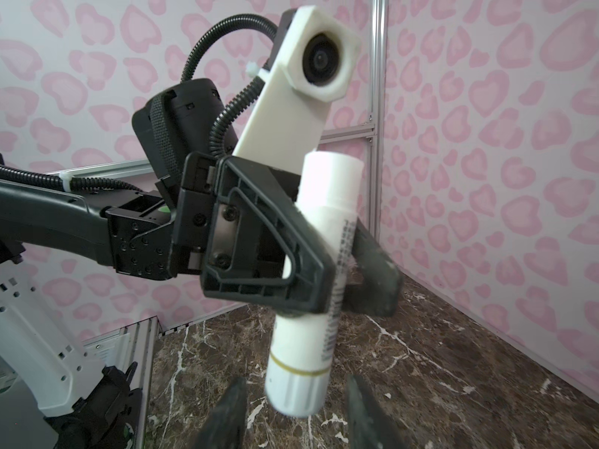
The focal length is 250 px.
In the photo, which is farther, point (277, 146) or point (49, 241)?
point (49, 241)

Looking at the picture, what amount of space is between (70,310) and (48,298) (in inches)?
2.06

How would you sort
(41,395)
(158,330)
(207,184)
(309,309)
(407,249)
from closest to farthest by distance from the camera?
1. (309,309)
2. (207,184)
3. (41,395)
4. (158,330)
5. (407,249)

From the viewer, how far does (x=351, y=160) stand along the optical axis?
93 millimetres

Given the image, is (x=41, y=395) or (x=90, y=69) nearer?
(x=41, y=395)

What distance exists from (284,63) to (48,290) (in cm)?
75.9

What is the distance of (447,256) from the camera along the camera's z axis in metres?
0.668

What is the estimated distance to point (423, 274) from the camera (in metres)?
0.753

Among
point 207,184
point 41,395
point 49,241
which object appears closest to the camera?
point 207,184

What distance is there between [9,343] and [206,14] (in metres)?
0.633

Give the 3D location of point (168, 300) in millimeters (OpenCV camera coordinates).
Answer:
(-366, 198, 696)

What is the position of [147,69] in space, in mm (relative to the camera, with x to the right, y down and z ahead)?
(-326, -311, 532)

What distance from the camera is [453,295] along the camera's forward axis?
67.2 cm

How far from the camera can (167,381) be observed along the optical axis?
20.41 inches

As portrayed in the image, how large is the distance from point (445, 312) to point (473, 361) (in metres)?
0.130

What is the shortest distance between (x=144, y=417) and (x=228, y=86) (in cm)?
67.3

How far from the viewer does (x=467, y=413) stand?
0.422m

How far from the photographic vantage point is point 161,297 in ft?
2.251

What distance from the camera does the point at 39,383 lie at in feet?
1.009

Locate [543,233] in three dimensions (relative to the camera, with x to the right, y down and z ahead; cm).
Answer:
(44.8, 1.5, 47.1)

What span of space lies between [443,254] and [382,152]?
1.097 ft

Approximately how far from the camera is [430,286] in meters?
0.707

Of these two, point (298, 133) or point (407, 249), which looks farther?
point (407, 249)
